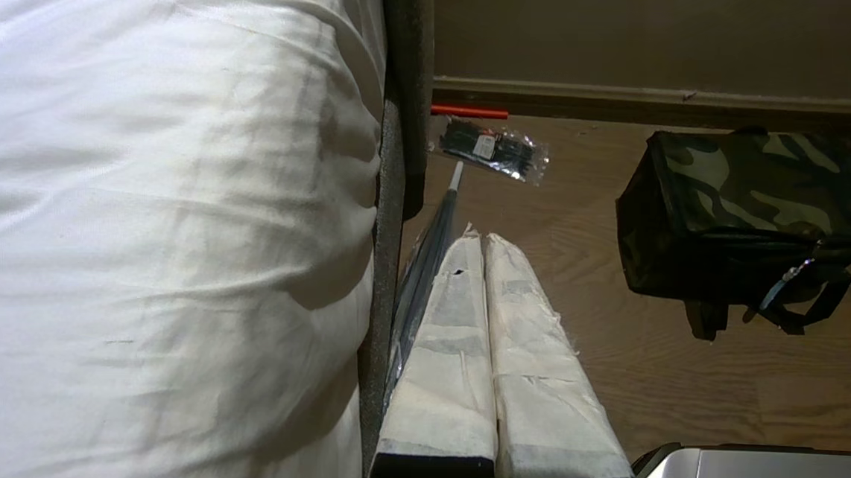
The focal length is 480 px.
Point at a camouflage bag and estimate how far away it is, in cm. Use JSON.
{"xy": [755, 208], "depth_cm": 66.9}
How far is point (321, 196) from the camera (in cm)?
28.6
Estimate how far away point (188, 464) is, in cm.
18.2
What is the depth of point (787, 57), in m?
0.811
